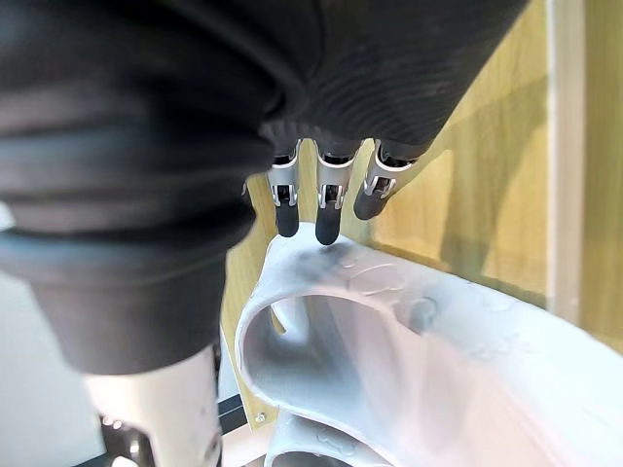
Q1. What depth would a depth sensor at the camera report for point x=218, y=348?
A1. 6.8 centimeters.

Q2. Say how far point x=611, y=237 is from point x=488, y=408.
A2. 7.1 centimeters.

Q3. Who's closer to the camera, point x=488, y=408 or point x=602, y=451?
A3. Point x=602, y=451.

Q4. between point x=128, y=21 and point x=573, y=17 which is further from camera
A4. Point x=573, y=17.

Q5. How far from the camera would you say point x=611, y=237 is?
A5. 9.6 centimeters.

Q6. Point x=494, y=165 — depth?
A6. 10.5 centimeters.

